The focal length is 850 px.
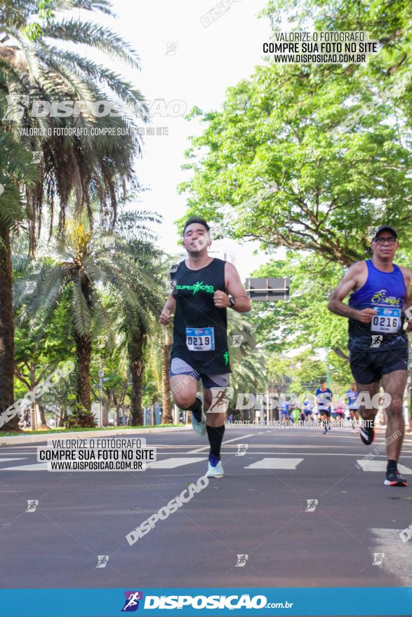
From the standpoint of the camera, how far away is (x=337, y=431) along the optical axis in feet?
109

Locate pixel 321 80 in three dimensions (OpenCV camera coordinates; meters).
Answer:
(2.18, -4.31, 16.00)

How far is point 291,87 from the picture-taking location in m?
17.1

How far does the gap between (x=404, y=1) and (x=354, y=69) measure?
2.03m

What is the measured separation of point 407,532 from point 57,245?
77.6 feet

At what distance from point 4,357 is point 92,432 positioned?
3602mm

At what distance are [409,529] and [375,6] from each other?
11.4 m

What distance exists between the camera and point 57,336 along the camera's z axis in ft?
96.4

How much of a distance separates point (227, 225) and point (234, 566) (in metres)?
23.5

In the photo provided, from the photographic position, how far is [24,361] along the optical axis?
3688 cm

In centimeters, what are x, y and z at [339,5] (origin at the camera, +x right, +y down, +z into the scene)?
(240, -545, 1529)

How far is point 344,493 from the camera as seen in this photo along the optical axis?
6453mm

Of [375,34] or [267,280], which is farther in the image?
[267,280]

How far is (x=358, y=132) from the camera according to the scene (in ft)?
81.2

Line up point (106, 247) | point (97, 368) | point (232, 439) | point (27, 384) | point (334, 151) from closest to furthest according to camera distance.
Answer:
point (232, 439) < point (334, 151) < point (106, 247) < point (27, 384) < point (97, 368)

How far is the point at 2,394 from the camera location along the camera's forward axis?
20891mm

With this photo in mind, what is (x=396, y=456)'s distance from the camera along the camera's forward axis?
702cm

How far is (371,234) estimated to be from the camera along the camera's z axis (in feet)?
24.5

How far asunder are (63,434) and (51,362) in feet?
52.2

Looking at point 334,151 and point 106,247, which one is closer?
point 334,151

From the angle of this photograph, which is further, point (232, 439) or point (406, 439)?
point (406, 439)

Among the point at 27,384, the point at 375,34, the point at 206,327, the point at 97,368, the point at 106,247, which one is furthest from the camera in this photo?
the point at 97,368

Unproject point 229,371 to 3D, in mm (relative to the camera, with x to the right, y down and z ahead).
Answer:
(195, 513, 6930)
